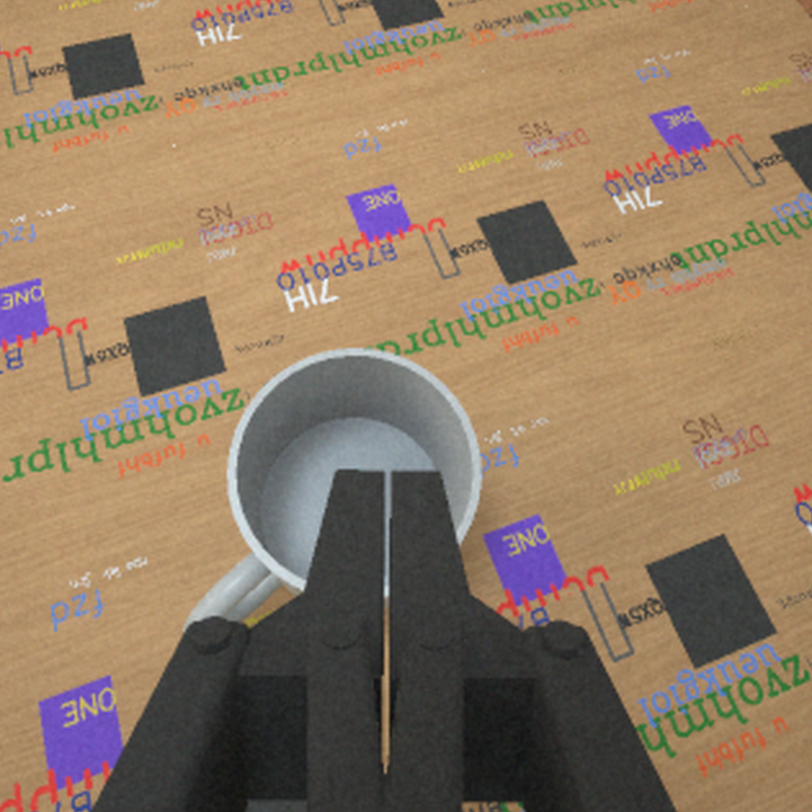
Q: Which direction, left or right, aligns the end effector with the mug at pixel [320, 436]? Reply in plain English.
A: For alignment with the mug at pixel [320, 436], the direction of travel is left.
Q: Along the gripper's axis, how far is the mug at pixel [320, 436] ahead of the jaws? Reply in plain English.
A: The gripper's remaining advance to be level with the mug at pixel [320, 436] is 0.181 m.
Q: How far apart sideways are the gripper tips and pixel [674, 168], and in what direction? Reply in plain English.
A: The lateral shift required before the jaws line up with pixel [674, 168] is 0.163 m to the right.
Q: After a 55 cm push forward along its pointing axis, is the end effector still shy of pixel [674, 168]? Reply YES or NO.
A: NO
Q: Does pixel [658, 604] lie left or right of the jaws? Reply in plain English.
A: Pixel [658, 604] lies to the gripper's right.
